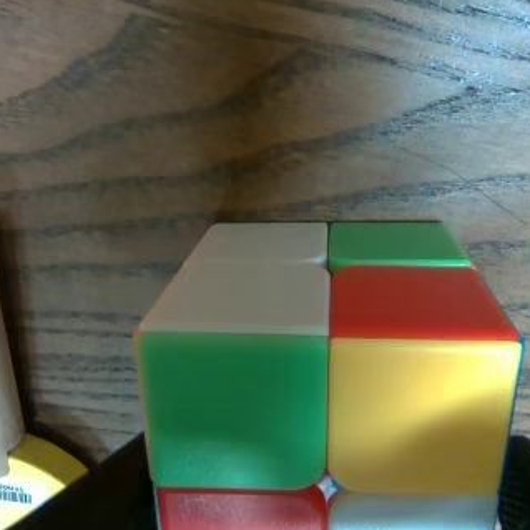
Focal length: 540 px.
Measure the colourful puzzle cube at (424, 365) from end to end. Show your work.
True size ≈ 3.3 cm
Endpoints: (422, 492), (427, 269)
Size in pixels = √((427 - 422)² + (492 - 269)²) = 223 px
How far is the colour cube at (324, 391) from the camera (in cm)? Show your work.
True size ≈ 4.8 cm
Endpoints: (142, 391), (514, 391)
Size in pixels = 514 - 142 = 372 px
Depth = focal length · true size / size in pixels = 540 · 4.8 / 372 = 7.0 cm
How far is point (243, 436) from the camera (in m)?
0.07
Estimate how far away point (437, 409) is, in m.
0.07
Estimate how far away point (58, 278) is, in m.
0.12
